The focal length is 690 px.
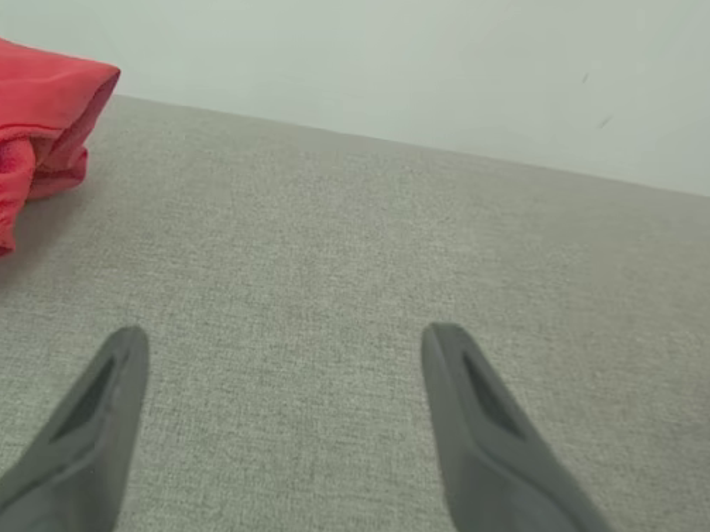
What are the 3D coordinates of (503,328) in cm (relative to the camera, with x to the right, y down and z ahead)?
(6.1, 2.6, 29.3)

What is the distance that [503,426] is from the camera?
87mm

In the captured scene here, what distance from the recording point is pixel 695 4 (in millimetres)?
621

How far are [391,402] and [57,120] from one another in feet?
0.521

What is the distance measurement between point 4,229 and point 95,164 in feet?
0.453

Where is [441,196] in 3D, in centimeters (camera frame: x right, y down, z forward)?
(4.7, -3.9, 39.7)

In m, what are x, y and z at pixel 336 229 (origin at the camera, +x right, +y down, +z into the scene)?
(-0.010, -0.018, 0.337)

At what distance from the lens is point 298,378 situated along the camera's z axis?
0.244 m

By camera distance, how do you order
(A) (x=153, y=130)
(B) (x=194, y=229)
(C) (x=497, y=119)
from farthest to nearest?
(C) (x=497, y=119)
(A) (x=153, y=130)
(B) (x=194, y=229)

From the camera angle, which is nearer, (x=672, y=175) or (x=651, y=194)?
(x=651, y=194)

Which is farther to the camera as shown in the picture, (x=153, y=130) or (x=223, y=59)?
(x=223, y=59)

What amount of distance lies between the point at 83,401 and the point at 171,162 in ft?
0.998

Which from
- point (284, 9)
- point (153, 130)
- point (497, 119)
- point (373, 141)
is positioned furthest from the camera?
point (497, 119)

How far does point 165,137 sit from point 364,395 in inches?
9.39

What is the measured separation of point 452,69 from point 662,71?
18.5 cm

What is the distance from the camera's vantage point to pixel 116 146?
385 mm

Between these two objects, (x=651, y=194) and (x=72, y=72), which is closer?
(x=72, y=72)

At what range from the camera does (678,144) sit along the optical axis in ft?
2.227

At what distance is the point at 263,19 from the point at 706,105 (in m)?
0.406

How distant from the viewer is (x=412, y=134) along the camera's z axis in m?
0.661

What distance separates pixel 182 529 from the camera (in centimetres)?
19.0

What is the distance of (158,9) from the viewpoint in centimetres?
59.9

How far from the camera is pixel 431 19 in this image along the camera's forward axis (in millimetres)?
616
